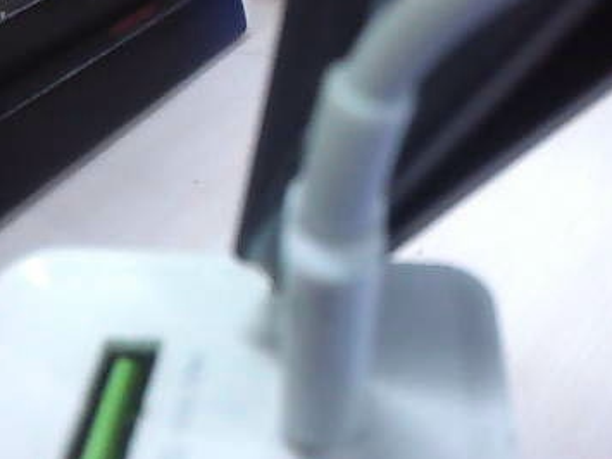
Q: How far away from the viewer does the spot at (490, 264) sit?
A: ~22.2 centimeters
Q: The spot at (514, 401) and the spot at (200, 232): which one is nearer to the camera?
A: The spot at (514, 401)
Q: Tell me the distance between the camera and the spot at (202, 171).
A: ~24.6 centimeters
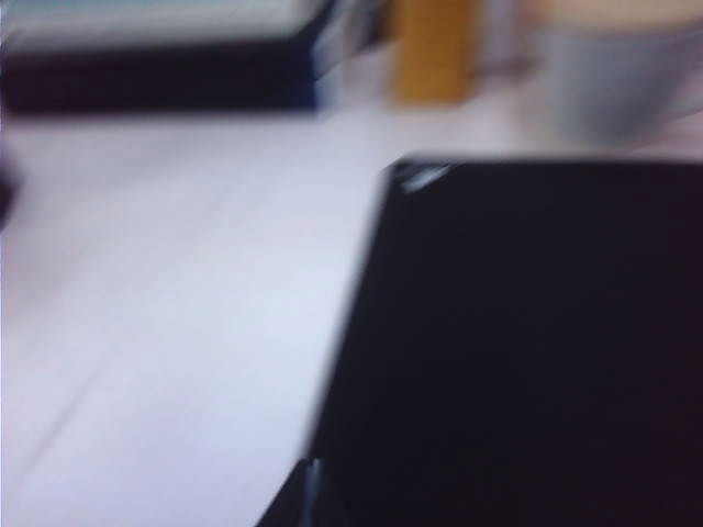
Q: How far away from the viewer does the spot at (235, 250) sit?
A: ~27.9 centimeters
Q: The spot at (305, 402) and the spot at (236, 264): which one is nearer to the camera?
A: The spot at (305, 402)
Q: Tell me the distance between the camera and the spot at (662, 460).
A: ~17.0 centimeters
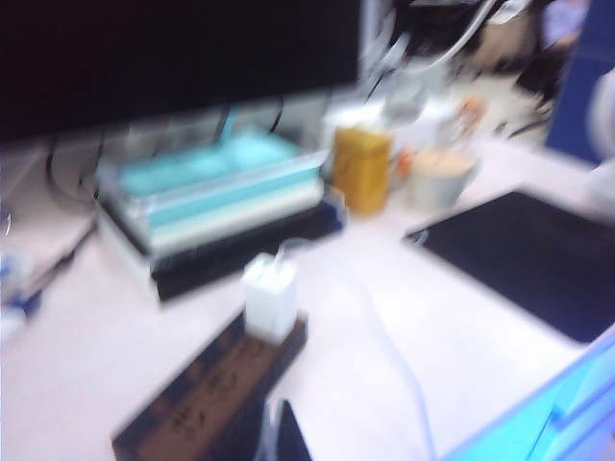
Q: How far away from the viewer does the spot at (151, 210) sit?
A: ~49.8 centimeters
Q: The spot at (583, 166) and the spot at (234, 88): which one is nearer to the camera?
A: The spot at (234, 88)
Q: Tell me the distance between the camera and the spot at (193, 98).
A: ~53.1 centimeters
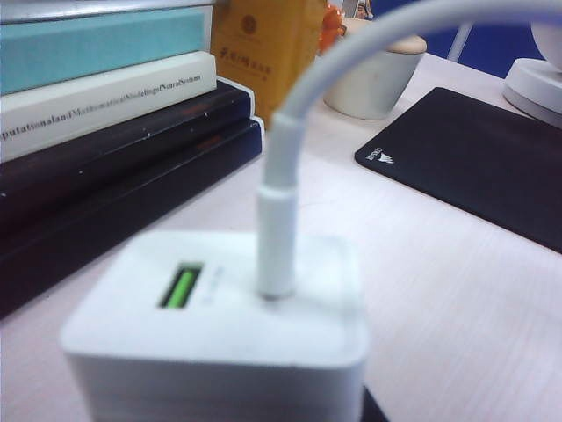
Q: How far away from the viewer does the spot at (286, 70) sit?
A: ~32.9 centimeters
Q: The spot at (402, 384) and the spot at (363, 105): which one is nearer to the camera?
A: The spot at (402, 384)
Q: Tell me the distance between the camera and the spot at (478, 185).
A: ~34.2 centimeters
